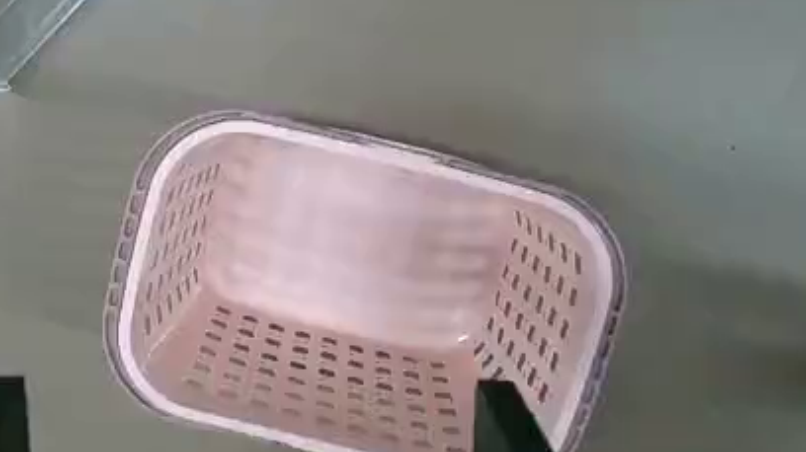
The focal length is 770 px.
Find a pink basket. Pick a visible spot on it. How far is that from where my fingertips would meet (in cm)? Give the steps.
Where the fingertips would meet: pixel (255, 391), depth ≈ 15.6 cm
Pink basket: pixel (321, 285), depth ≈ 63.0 cm
Ahead = object depth − fingertip depth = 63.0 − 15.6 = 47.4 cm
Right of the fingertips ≈ 2.9 cm
Down from the fingertips ≈ 6.6 cm
Distance = √(ahead² + right² + down²) = √(47.4² + 2.9² + 6.6²) = 47.9 cm
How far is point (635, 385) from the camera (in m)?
0.637
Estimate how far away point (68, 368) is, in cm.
65.6
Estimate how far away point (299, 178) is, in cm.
61.9
